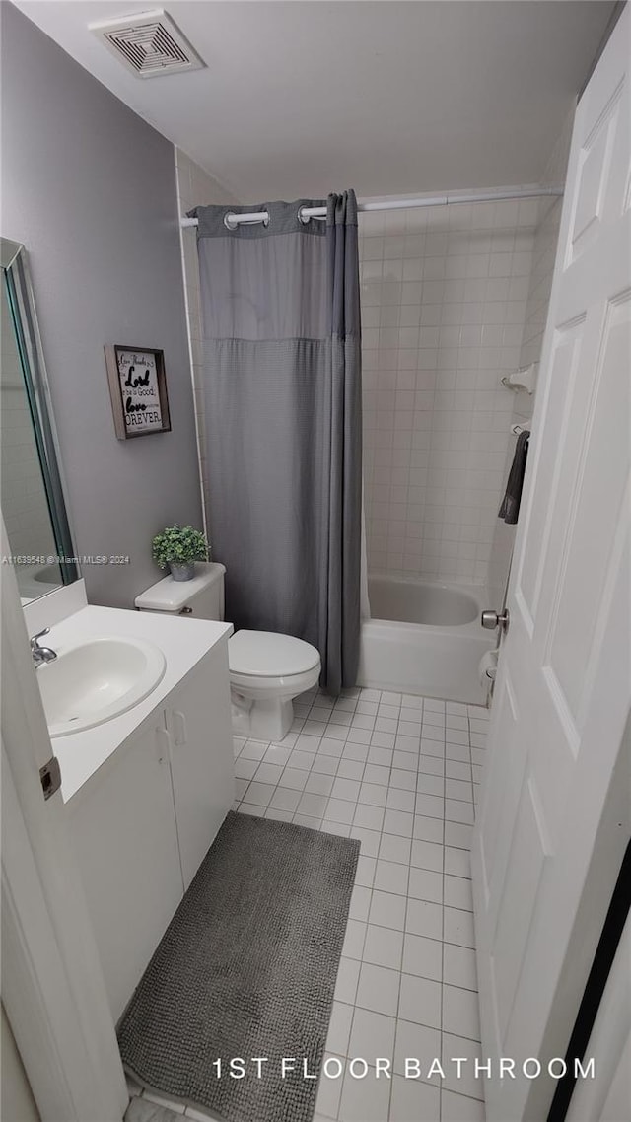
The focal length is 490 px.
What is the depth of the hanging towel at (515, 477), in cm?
175.5
